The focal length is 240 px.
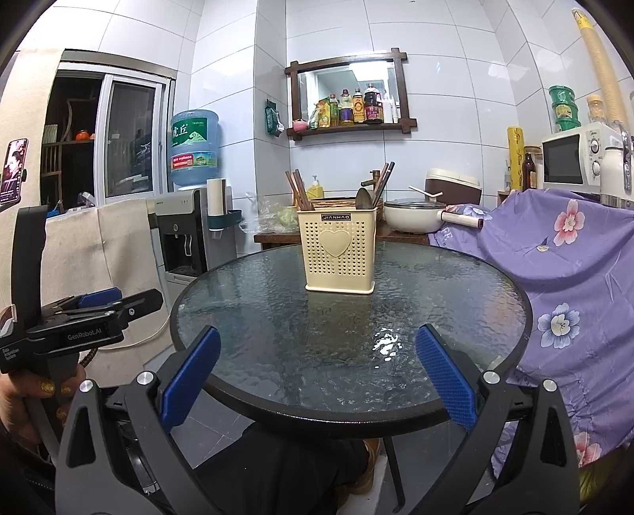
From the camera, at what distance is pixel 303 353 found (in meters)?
0.285

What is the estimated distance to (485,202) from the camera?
1144mm

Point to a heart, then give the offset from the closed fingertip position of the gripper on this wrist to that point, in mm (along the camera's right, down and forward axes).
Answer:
(335, 241), offset (32, -61, 303)

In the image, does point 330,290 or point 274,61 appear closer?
point 330,290

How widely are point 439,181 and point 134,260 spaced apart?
1526 mm

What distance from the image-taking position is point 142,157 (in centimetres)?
101.9

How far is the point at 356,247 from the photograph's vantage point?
16.73 inches

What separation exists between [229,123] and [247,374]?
1.257 m

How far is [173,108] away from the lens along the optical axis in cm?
106.0

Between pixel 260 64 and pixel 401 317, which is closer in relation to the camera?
pixel 401 317

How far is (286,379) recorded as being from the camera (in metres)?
0.242

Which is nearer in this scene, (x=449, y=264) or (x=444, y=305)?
(x=444, y=305)

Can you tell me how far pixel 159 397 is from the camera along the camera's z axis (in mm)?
59

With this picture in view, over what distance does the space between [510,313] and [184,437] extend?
1.180 meters

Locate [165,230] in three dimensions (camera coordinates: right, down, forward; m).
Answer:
(-0.771, -0.127, 1.063)

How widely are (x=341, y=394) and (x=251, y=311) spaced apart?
23.8 centimetres

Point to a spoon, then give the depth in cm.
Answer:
[363,198], 43.5 cm

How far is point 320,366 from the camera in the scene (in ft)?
0.859

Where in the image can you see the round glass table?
(277, 317)

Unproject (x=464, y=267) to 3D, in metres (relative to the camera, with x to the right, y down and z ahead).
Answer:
(0.376, 0.031, 0.539)
